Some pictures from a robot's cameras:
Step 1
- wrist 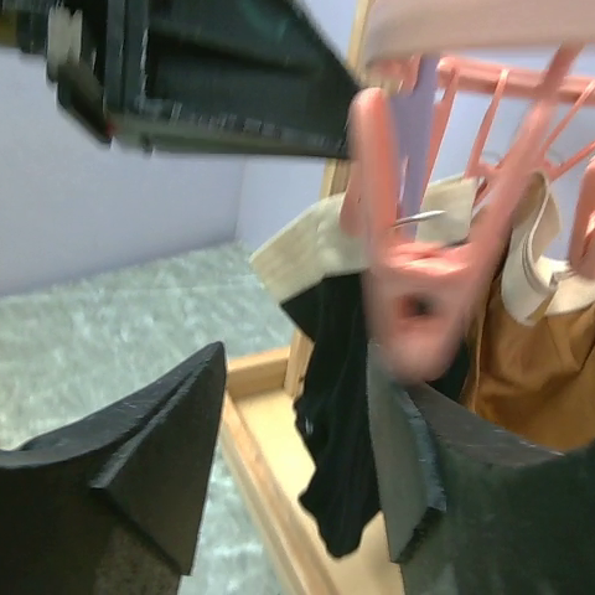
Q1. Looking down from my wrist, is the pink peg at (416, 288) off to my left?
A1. No

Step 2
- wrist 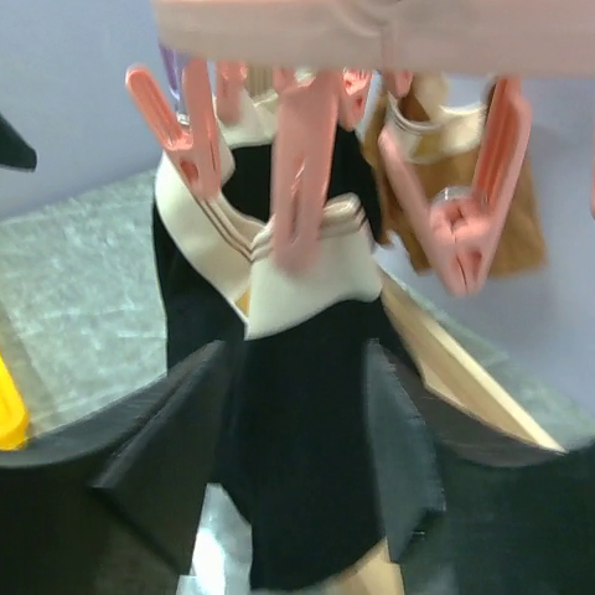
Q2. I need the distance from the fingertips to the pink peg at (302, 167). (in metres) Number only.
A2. 0.057

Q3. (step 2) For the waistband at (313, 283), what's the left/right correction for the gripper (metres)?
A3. 0.006 right

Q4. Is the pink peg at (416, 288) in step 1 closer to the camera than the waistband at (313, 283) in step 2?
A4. Yes

